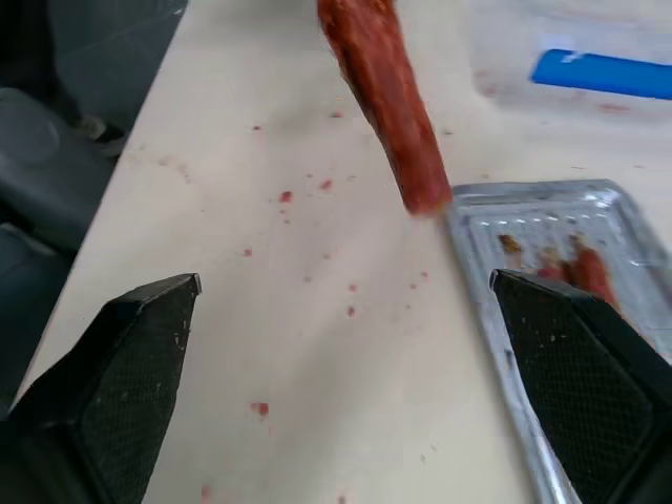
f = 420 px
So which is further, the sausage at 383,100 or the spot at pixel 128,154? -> spot at pixel 128,154
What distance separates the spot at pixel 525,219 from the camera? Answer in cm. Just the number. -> 26.1
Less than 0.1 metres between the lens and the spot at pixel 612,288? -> no
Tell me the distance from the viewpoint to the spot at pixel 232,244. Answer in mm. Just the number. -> 216
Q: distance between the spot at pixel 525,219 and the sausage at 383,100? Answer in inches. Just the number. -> 6.8
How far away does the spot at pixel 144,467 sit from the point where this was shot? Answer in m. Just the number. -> 0.070
